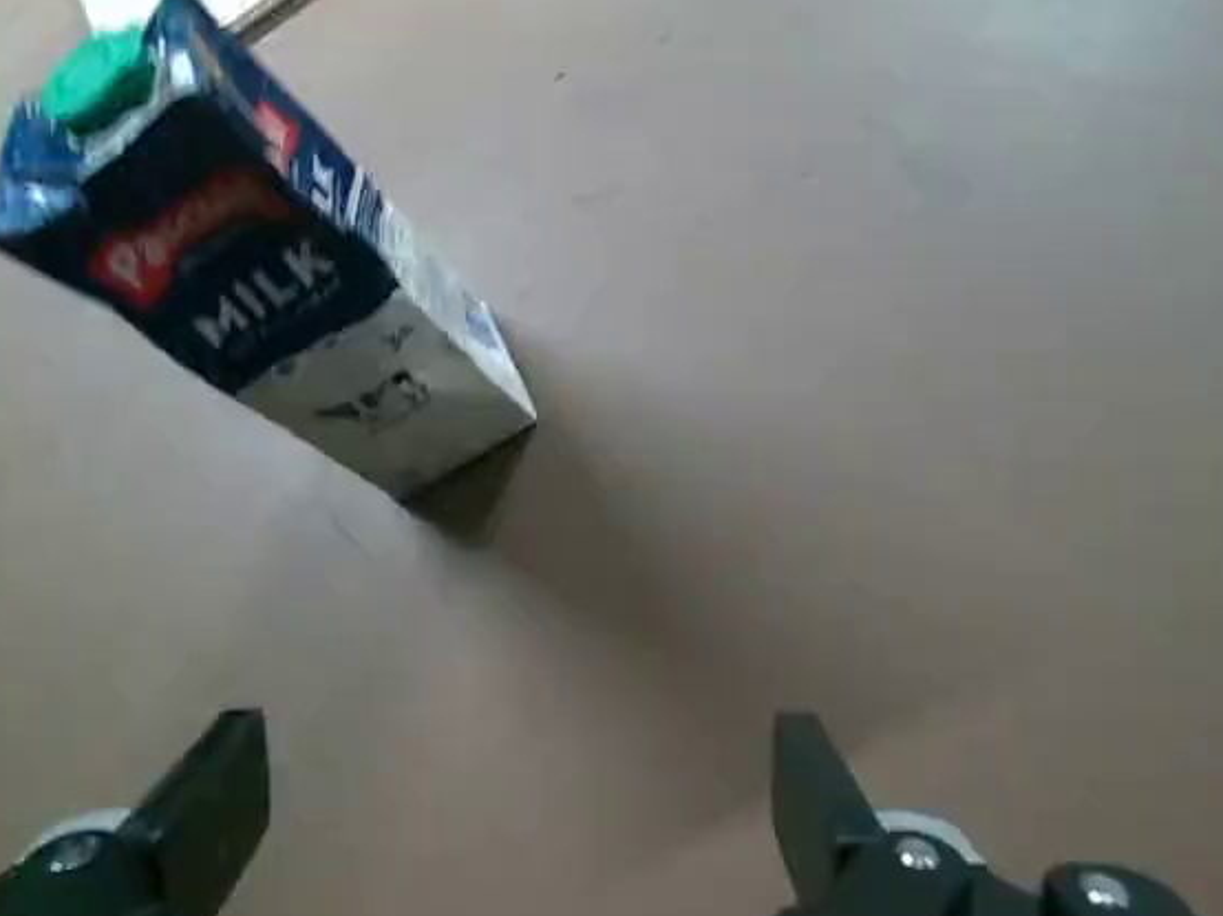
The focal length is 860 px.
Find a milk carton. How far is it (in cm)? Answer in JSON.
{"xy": [263, 310], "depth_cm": 25.6}
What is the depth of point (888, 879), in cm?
9.2
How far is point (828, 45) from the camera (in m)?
0.399
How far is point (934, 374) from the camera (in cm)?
31.9
